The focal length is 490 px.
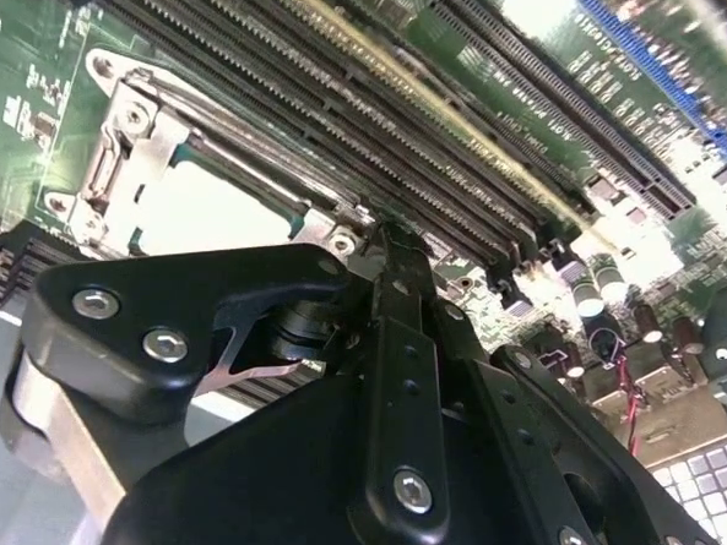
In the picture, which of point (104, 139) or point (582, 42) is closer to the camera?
point (582, 42)

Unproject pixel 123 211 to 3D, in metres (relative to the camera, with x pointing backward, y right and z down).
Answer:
(-0.153, -0.076, -0.019)

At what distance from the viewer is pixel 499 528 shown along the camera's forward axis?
2.74 inches

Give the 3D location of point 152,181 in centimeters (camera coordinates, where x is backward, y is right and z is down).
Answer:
(-14.4, -6.3, -2.7)

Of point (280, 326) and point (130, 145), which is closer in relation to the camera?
point (280, 326)

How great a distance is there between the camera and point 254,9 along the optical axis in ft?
0.378

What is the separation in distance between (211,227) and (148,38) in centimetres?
5.5

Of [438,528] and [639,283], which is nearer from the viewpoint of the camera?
[438,528]

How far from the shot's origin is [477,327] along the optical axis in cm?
17.9

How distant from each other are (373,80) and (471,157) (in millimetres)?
34

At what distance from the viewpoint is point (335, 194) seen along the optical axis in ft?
0.485

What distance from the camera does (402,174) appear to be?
141mm

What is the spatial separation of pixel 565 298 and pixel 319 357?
0.325 feet

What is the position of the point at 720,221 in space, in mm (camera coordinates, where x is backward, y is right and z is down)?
(-143, 106, -15)

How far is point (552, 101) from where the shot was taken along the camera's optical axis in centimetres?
11.7

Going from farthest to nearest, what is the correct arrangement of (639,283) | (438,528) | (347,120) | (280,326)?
(639,283), (347,120), (280,326), (438,528)

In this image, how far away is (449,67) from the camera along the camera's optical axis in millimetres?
123

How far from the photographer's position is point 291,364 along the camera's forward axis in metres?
0.107

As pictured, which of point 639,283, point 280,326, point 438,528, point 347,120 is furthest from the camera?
point 639,283

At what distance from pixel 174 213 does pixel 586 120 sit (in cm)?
11.9

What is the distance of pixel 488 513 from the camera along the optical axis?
0.072 meters

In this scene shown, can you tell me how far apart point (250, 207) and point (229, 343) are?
64 mm
